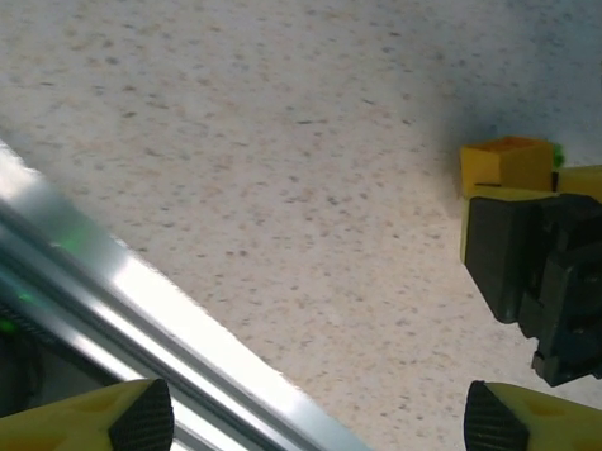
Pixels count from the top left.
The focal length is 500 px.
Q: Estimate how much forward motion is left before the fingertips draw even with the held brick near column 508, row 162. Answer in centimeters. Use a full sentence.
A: Ignoring sideways offset, the held brick near column 508, row 162 is ahead of the fingertips along the gripper's axis by 16 centimeters.
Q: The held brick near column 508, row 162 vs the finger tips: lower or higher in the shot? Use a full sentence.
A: The held brick near column 508, row 162 is higher in the shot.
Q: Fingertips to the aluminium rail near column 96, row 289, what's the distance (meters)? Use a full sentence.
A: The gap from the gripper tips to the aluminium rail near column 96, row 289 is around 0.18 meters.
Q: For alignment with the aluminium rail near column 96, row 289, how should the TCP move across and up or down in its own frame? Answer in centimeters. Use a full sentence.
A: The in-plane displacement from the gripper axis to the aluminium rail near column 96, row 289 amounts to 11 centimeters to the left and 6 centimeters down.
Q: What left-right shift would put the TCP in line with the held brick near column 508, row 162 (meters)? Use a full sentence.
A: The off-center distance of the held brick near column 508, row 162 from the gripper centerline is 0.09 meters to the right.
